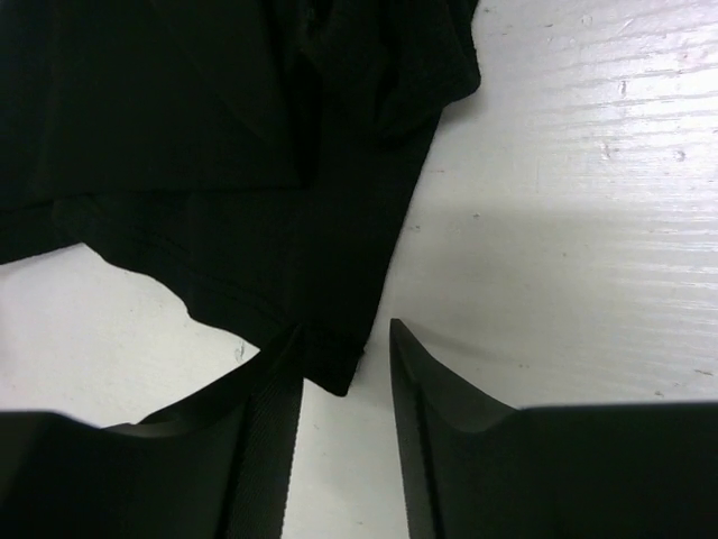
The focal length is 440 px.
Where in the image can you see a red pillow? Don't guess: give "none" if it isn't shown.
none
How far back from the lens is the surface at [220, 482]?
Approximately 0.065 metres.
